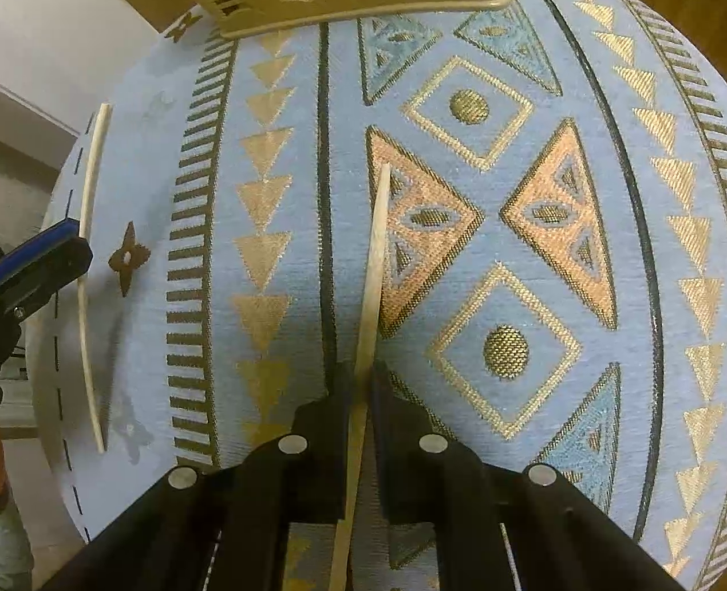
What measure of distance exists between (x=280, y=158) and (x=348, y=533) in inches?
6.77

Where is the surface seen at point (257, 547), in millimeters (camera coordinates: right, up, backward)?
(-19, -46, -50)

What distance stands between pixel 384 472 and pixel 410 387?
0.177 ft

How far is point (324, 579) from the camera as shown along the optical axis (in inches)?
4.95

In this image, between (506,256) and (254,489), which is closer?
(254,489)

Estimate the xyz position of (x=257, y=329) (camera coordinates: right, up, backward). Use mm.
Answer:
(-45, -14, -147)

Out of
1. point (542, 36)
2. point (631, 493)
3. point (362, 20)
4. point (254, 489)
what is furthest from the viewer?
point (362, 20)

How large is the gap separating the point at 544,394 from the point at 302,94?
17.4cm

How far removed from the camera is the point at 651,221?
10.8 centimetres

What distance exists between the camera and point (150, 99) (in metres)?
0.196

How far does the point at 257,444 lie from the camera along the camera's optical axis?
0.141 metres

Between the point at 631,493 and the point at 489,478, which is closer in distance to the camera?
the point at 489,478

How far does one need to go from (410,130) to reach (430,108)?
1.5 cm

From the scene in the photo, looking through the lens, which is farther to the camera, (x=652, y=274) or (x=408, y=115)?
(x=408, y=115)

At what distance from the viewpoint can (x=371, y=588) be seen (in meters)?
0.120

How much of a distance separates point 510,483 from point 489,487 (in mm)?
10

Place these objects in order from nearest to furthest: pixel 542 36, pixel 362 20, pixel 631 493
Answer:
1. pixel 631 493
2. pixel 542 36
3. pixel 362 20

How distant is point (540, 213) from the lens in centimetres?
12.2

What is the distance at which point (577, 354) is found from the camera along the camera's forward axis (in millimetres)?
113

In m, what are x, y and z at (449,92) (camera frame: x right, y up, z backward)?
(0.039, 0.091, -0.136)

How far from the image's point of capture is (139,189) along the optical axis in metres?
0.182

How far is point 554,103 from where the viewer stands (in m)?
0.123

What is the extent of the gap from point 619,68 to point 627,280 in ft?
0.368
